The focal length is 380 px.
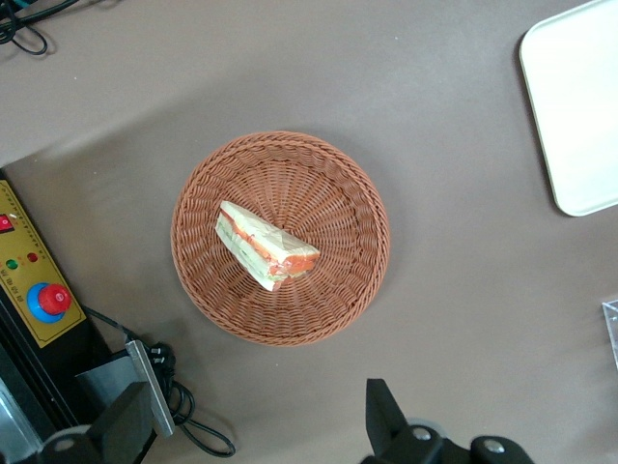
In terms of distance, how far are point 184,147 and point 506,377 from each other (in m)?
0.599

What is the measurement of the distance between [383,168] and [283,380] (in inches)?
14.20

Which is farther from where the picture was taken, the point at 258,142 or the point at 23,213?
the point at 23,213

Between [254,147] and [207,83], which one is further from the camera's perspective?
[207,83]

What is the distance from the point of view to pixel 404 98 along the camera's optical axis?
51.2 cm

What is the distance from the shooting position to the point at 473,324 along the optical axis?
568 millimetres

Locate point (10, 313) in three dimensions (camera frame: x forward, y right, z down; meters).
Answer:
(0.445, -0.361, 0.091)

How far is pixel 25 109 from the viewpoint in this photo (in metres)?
0.531

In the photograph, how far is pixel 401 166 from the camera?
1.736 feet

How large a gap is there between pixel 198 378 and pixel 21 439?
227mm

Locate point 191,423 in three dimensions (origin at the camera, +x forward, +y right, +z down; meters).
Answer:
(0.608, -0.196, 0.305)

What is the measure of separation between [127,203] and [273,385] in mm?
357

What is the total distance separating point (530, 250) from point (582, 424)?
11.88 inches

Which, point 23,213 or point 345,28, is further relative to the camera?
point 23,213

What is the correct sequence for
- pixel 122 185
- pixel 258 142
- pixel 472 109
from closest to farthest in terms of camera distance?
pixel 258 142, pixel 472 109, pixel 122 185

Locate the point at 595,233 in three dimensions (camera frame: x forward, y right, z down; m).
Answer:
(0.537, 0.410, -0.005)

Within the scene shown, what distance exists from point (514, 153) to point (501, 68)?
0.115 metres

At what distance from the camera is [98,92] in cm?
52.4

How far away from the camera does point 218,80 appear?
516 millimetres

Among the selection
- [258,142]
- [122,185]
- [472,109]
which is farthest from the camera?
[122,185]

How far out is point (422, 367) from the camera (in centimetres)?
58.3

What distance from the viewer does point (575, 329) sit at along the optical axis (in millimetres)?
564

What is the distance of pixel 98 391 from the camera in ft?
1.658
